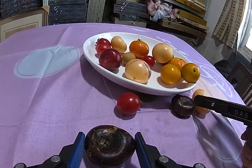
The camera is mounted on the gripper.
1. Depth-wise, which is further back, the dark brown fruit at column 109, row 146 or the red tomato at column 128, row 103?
red tomato
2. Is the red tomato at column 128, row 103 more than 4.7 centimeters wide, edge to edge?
No
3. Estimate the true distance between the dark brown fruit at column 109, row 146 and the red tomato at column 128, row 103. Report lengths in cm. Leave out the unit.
6.8
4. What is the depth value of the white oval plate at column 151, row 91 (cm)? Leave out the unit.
17.0
